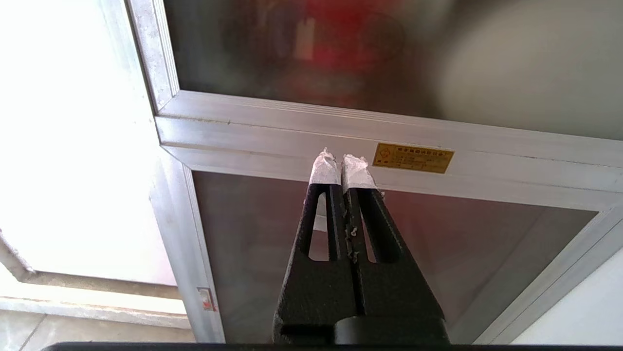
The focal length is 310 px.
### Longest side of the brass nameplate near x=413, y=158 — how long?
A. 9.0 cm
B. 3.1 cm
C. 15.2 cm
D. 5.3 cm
A

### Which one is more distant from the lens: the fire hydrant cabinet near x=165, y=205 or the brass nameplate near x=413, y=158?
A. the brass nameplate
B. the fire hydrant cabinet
B

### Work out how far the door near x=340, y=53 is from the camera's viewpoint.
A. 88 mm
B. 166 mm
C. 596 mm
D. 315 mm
D

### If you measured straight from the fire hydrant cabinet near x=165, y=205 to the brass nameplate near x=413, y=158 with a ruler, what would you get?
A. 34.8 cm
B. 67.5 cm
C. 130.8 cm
A

